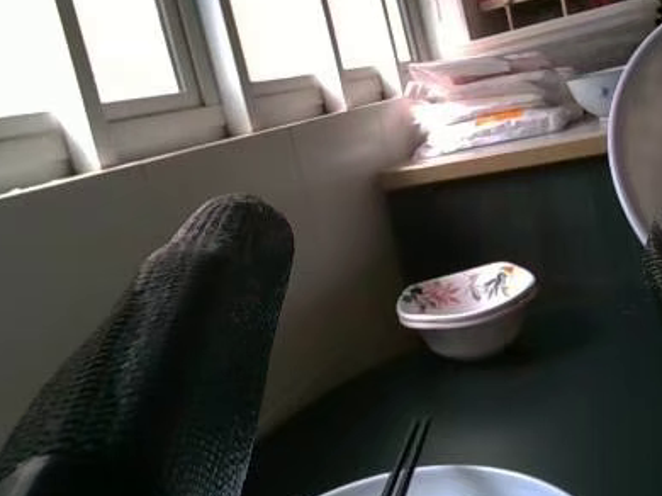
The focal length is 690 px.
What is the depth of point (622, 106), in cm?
22.4
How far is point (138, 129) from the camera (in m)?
0.634
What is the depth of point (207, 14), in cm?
73.1
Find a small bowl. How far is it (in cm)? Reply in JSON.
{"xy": [477, 293], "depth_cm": 71.4}
